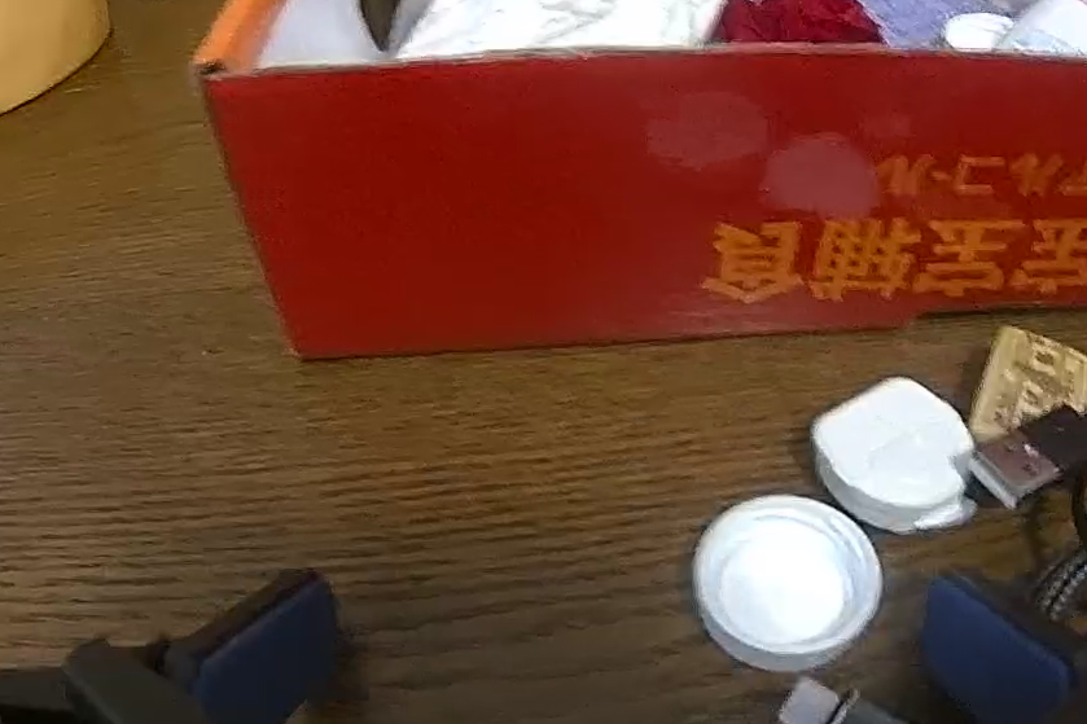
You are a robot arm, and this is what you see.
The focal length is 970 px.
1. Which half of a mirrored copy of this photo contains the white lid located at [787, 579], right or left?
left
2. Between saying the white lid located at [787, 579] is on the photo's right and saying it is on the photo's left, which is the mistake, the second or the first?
the second
